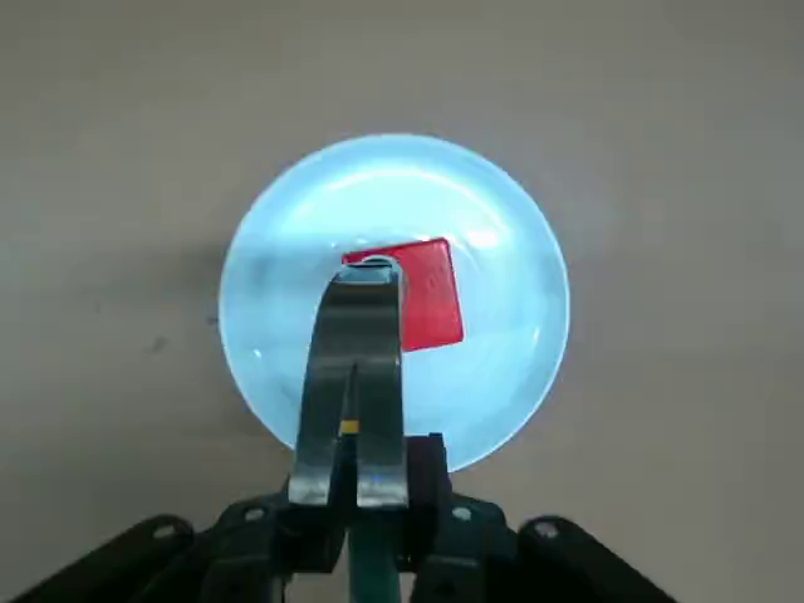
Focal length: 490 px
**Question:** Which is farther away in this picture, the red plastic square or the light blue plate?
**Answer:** The light blue plate

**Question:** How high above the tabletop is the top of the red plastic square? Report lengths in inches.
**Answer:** 2.1 inches

